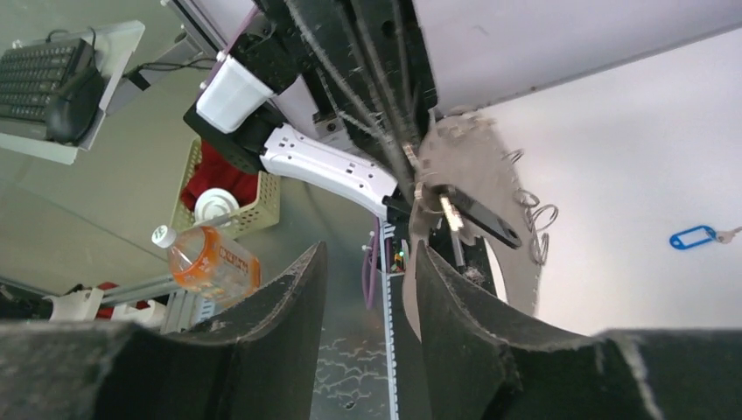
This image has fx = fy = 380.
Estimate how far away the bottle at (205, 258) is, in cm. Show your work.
True span ≈ 9.4 cm
Edges: (186, 288), (222, 235)
Apparent span = √((222 − 186)² + (288 − 235)²) = 64 px
Depth = focal length × true span / apparent span = 380 × 9.4 / 64 = 55.8 cm
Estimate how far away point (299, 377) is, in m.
0.093
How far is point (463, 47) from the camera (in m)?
0.668
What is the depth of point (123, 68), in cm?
45.5
